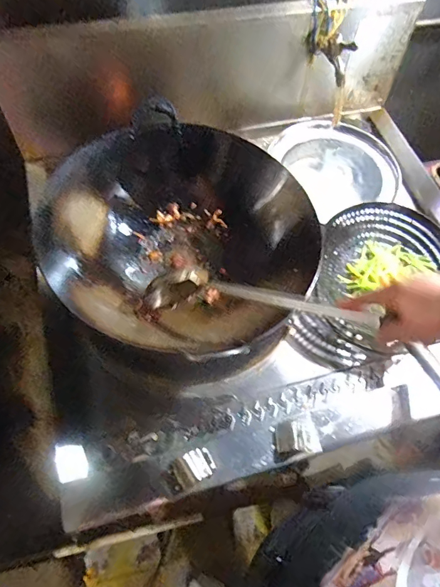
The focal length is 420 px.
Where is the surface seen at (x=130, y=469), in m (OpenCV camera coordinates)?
(-0.146, 0.288, 0.682)

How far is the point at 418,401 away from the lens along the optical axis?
3.479 feet

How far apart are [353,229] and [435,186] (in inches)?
12.02

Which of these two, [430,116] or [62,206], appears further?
[430,116]

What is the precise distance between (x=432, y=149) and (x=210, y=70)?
941mm

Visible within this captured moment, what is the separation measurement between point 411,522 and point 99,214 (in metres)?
0.684

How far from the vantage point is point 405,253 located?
34.85 inches

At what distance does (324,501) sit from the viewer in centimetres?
37.7

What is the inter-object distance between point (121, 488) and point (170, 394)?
17.2 cm

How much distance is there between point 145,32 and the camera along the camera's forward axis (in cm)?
88.8

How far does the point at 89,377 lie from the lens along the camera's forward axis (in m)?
0.777

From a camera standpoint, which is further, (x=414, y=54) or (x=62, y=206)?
(x=414, y=54)

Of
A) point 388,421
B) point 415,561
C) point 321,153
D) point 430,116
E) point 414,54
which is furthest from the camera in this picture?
point 430,116

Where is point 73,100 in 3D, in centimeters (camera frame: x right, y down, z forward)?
(-33.5, -44.0, 95.1)

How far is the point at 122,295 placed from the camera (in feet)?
2.427

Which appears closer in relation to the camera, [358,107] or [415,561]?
[415,561]

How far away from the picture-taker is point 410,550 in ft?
0.838

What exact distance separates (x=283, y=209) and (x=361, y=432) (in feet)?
1.293

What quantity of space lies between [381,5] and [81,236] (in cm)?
82.4

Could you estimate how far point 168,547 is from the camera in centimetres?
121.0

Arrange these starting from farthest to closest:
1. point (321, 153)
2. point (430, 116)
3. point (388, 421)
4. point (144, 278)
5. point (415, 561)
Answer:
point (430, 116) > point (321, 153) > point (144, 278) > point (388, 421) > point (415, 561)

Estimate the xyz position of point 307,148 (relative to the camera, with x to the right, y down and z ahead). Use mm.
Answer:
(217, -360, 1034)

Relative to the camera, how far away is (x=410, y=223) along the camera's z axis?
34.68 inches
